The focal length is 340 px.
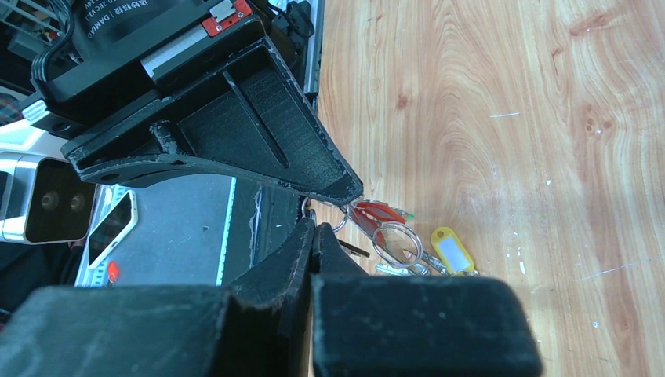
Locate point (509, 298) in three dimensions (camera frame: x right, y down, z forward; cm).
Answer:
(1.8, 1.1, 3.4)

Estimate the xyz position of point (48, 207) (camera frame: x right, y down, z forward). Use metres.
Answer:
(-0.138, 0.010, 0.164)

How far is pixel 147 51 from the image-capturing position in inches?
5.08

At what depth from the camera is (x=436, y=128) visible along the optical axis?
33.2cm

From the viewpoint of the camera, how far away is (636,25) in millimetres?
259

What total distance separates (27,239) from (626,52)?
0.405m

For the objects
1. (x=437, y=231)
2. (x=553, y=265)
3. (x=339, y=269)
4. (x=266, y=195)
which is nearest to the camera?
(x=339, y=269)

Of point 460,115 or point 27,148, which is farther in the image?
point 460,115

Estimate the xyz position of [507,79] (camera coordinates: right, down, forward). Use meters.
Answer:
(0.163, -0.097, 0.304)

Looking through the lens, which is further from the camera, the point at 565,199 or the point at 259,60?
the point at 565,199

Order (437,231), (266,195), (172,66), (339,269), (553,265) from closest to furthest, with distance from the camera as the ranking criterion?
(339,269), (172,66), (553,265), (437,231), (266,195)

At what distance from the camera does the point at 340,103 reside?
414 mm

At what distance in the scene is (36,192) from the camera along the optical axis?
15.6cm

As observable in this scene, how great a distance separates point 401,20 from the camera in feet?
1.297

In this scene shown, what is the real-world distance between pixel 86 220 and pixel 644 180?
360 millimetres

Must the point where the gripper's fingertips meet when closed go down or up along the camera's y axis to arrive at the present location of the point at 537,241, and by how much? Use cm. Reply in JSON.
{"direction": "down", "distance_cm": 2.4}

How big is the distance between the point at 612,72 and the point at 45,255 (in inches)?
45.48

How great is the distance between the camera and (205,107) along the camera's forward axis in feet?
0.502

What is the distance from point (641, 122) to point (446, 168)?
140 millimetres

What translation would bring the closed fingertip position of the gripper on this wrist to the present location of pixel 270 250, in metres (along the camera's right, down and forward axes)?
(-0.065, 0.060, 0.262)

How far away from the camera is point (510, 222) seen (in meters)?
0.271

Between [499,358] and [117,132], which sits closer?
[499,358]

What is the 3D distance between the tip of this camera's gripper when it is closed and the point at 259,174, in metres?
0.034

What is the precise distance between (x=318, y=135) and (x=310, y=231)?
0.048 m

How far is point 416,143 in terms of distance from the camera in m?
0.340

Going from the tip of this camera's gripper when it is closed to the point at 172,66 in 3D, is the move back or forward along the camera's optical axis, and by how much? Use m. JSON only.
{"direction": "back", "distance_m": 0.019}

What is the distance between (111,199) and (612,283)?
0.811 m
